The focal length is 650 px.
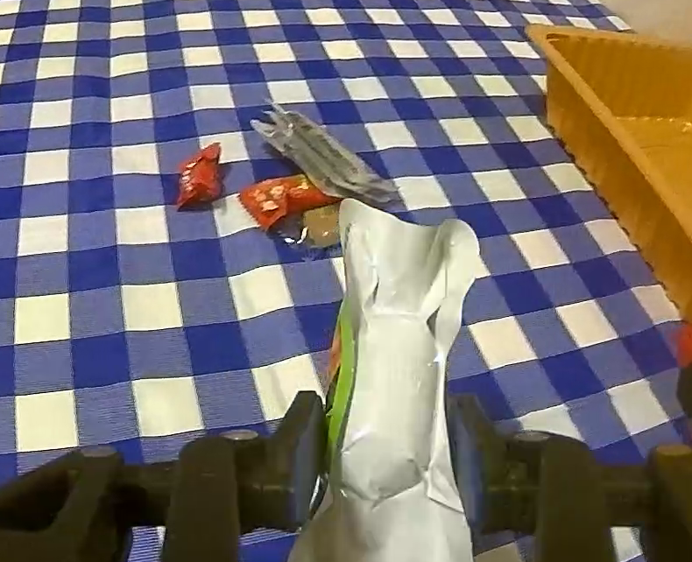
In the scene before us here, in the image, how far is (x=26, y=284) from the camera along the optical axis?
0.304 m

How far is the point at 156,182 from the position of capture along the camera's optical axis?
0.369m

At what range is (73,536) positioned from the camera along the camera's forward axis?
7.0 centimetres

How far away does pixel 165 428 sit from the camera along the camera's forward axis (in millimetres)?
270

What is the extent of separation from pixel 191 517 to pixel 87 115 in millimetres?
380

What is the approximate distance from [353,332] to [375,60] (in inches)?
14.72

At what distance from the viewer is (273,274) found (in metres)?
0.333

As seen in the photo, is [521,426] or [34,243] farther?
[34,243]

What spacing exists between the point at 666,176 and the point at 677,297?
0.465 ft

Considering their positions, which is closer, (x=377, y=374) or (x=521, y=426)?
(x=377, y=374)

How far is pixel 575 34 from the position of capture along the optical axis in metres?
0.436

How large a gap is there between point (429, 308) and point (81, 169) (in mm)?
279

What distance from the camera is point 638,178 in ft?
1.161

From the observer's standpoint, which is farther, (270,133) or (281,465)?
(270,133)

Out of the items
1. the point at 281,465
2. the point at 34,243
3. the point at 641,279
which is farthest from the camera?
the point at 641,279

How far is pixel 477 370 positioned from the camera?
31.1cm

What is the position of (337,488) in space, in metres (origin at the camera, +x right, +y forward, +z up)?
(-0.002, 0.137, -0.045)

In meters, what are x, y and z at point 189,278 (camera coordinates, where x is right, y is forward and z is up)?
(-0.080, 0.327, 0.001)

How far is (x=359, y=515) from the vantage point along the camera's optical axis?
0.133 m

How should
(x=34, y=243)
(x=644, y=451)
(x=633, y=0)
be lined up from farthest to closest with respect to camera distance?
1. (x=633, y=0)
2. (x=34, y=243)
3. (x=644, y=451)

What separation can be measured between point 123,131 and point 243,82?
0.097 meters

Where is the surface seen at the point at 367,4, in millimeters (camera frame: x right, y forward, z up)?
(17, 551, 248)
